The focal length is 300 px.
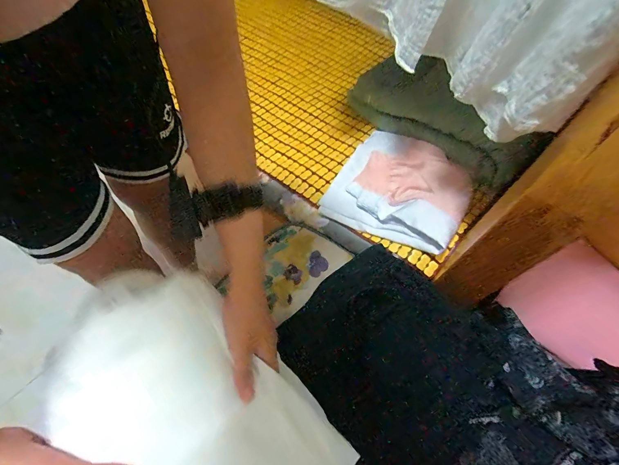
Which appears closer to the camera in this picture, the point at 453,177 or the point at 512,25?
the point at 512,25

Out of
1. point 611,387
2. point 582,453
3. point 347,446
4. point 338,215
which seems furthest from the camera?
point 338,215

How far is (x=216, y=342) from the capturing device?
12.80 inches

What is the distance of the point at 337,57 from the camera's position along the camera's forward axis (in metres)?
0.954

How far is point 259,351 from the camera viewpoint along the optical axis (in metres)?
0.329

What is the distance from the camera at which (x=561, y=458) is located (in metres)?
0.347

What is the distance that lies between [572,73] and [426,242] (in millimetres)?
301

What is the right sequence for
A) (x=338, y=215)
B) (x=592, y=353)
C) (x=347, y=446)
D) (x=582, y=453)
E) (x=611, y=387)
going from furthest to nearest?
(x=592, y=353)
(x=338, y=215)
(x=611, y=387)
(x=582, y=453)
(x=347, y=446)

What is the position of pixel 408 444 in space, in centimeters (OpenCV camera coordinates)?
(13.5, 28.9, 41.5)

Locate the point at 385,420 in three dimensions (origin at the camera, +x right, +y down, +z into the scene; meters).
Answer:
(0.110, 0.272, 0.439)

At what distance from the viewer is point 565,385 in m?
0.386

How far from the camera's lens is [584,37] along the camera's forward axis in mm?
269

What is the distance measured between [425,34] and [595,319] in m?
0.699

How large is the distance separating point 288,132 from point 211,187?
1.601 ft

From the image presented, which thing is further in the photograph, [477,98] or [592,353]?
[592,353]

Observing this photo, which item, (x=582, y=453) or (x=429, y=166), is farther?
(x=429, y=166)

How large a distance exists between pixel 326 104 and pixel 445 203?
429 mm

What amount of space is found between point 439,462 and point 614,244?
1.758ft

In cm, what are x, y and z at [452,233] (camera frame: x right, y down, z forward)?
(24.6, 0.1, 52.3)

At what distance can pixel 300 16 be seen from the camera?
3.514 ft

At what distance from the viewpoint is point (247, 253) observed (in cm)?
32.6

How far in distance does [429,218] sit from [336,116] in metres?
0.406

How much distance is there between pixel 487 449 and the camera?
0.385m
